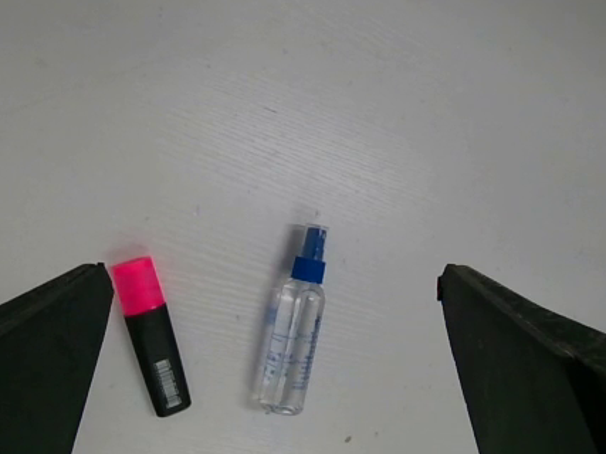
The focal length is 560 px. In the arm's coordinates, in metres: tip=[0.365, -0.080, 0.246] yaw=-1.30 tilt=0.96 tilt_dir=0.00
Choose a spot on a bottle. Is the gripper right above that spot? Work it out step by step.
Bottle: at (294, 324)
Spot straight below the gripper: (158, 247)
Error right in the picture ≈ 0.091 m
Error up in the picture ≈ -0.054 m
Picture right, in the arm's axes = (cos(yaw), sin(yaw)) = (cos(-1.30), sin(-1.30)) = (0.267, -0.964)
Picture up, in the arm's axes = (-sin(yaw), cos(yaw)) = (0.964, 0.267)
Move = error right × picture right + error up × picture up = 0.091 × (0.267, -0.964) + (-0.054) × (0.964, 0.267) = (-0.028, -0.102) m
Target = tip + move = (0.365, -0.080) + (-0.028, -0.102) = (0.337, -0.182) m
Distance to move = √((-0.028)² + (-0.102)²) = 0.106 m
Lined up (within 0.02 m)? 0.106 ≥ 0.02, so no
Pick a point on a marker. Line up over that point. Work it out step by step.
Marker: at (139, 291)
Spot straight below the gripper: (158, 247)
Error right in the picture ≈ -0.014 m
Error up in the picture ≈ -0.027 m
Picture right, in the arm's axes = (cos(yaw), sin(yaw)) = (cos(-1.30), sin(-1.30)) = (0.267, -0.964)
Picture up, in the arm's axes = (-sin(yaw), cos(yaw)) = (0.964, 0.267)
Move = error right × picture right + error up × picture up = -0.014 × (0.267, -0.964) + (-0.027) × (0.964, 0.267) = (-0.030, 0.006) m
Target = tip + move = (0.365, -0.080) + (-0.030, 0.006) = (0.335, -0.074) m
Distance to move = √((-0.030)² + 0.006²) = 0.031 m
Already lined up (within 0.02 m)? 0.031 ≥ 0.02, so no
